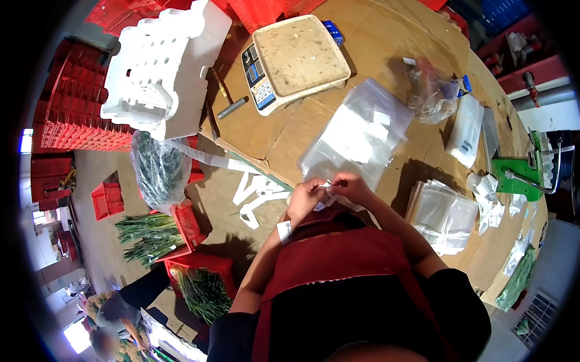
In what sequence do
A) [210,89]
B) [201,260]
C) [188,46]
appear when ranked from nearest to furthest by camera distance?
[188,46] → [210,89] → [201,260]

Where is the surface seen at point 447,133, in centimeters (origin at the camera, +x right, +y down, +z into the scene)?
(53.1, -17.8, 52.5)

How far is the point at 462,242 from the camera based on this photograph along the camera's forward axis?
495mm

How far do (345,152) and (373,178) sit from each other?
115mm

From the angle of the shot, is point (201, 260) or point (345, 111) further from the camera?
point (201, 260)

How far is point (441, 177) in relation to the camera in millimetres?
536

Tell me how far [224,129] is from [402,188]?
1.949ft

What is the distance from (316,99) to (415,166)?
15.22 inches

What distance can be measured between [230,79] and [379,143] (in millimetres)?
521

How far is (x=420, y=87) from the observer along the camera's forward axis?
0.493m

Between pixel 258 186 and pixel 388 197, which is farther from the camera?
pixel 258 186

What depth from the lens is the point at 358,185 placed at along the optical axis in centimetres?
41.7

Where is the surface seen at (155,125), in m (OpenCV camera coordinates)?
(-0.462, -0.172, 0.415)

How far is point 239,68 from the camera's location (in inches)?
20.54

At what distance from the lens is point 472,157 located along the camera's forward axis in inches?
18.71

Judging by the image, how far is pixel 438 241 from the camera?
1.591ft

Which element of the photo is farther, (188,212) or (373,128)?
(188,212)

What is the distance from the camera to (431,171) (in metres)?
0.533

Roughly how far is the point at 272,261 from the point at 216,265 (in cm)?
130.4

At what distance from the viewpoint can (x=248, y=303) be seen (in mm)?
262

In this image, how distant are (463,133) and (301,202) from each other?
641mm

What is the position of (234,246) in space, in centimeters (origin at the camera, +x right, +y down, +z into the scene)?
(-61.1, 56.4, 145.9)

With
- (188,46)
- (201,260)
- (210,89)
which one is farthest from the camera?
(201,260)
